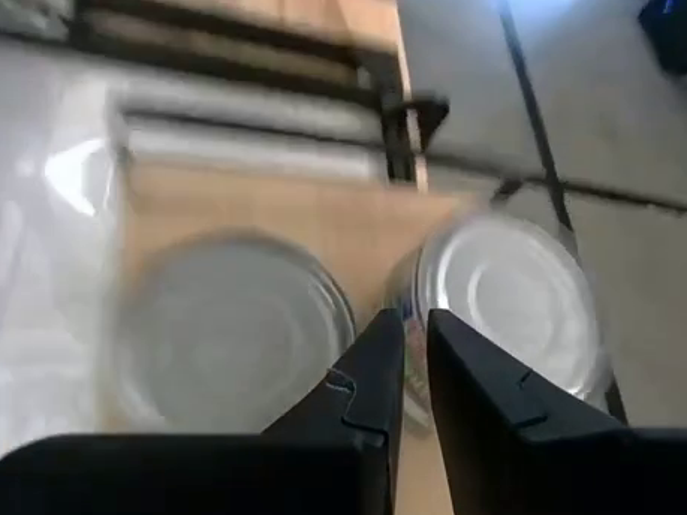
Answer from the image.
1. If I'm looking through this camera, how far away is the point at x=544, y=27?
roughly 94.4 inches
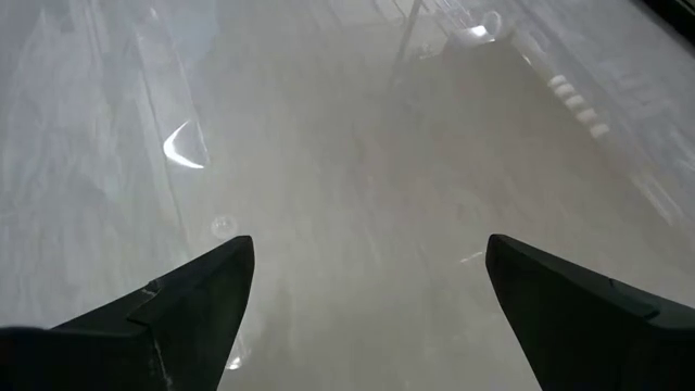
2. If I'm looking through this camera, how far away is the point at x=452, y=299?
roughly 8.1 inches
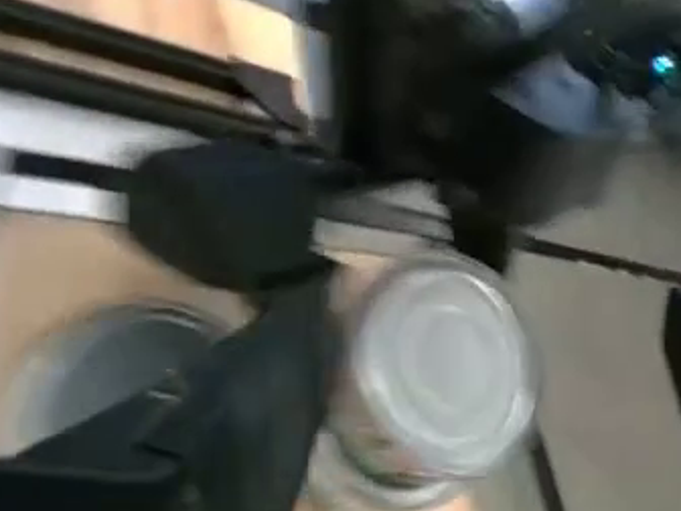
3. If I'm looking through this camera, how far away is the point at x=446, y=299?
roughly 10.7 inches
